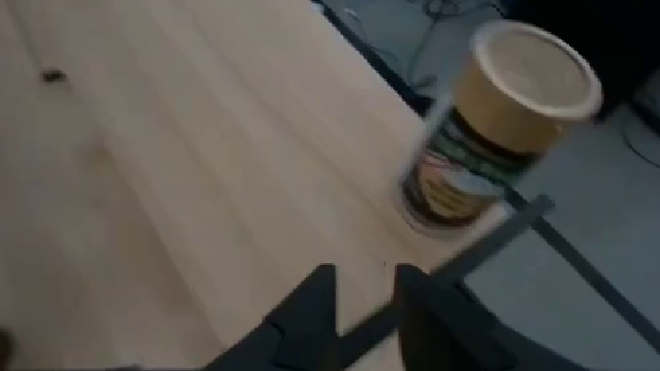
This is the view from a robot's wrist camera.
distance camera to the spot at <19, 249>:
35 centimeters
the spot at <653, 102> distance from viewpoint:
202 centimeters
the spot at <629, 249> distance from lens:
152 centimeters
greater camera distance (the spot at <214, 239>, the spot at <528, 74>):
the spot at <214, 239>
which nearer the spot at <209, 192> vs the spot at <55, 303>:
the spot at <209, 192>
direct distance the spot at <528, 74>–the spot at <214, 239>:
18 centimeters
